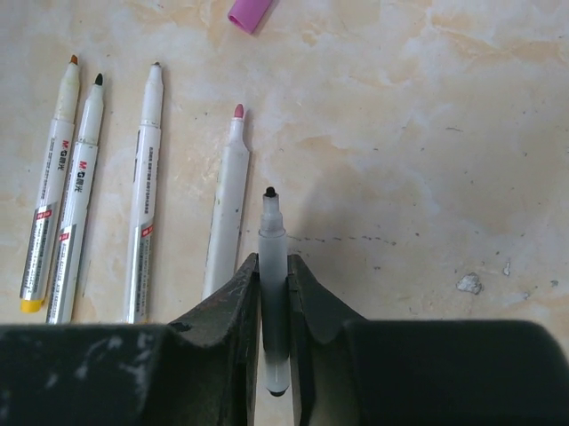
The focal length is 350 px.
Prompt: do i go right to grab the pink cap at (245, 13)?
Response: no

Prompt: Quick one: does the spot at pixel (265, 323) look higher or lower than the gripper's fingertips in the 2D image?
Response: lower

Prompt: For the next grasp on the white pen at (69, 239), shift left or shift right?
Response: left

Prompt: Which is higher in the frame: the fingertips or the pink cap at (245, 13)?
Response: the pink cap at (245, 13)

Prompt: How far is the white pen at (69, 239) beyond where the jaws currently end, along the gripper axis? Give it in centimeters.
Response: 2.0 cm

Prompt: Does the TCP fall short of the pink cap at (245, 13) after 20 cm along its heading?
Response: no

